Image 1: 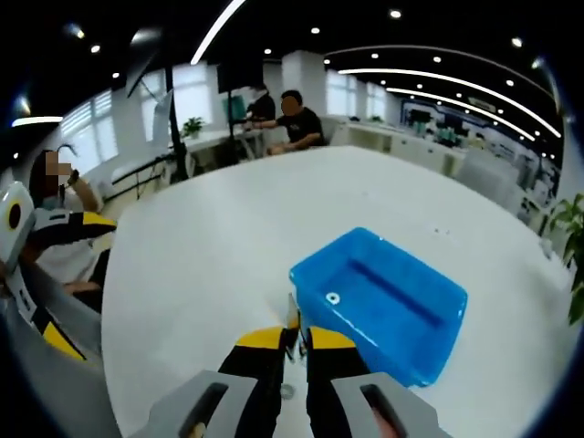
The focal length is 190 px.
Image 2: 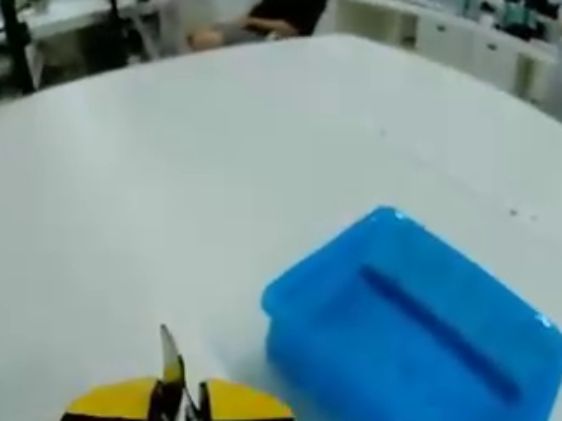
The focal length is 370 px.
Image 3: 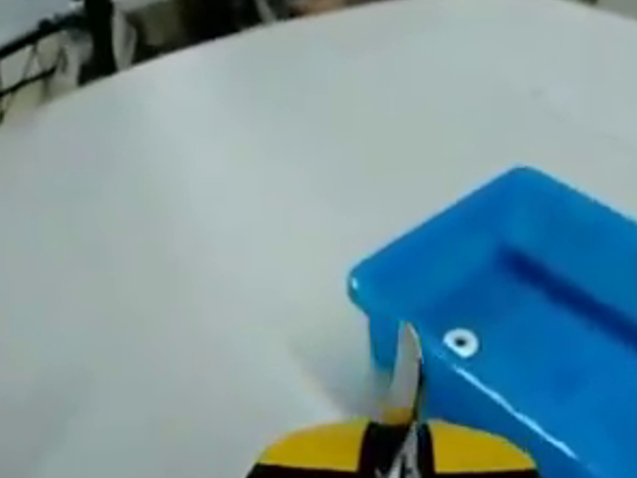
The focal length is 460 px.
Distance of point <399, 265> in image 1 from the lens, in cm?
21.9cm
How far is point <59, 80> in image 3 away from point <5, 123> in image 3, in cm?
175.3cm
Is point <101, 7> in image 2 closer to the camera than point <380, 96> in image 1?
Yes
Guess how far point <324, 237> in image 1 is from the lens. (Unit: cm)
32.8cm
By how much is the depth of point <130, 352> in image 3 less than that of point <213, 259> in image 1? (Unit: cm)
5.4cm
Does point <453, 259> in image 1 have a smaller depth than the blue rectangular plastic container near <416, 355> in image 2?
No
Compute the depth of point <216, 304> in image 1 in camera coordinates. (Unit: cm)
21.8cm
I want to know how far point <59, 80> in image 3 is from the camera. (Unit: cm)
195.4cm
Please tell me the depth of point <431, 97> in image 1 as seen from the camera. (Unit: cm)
323.0cm
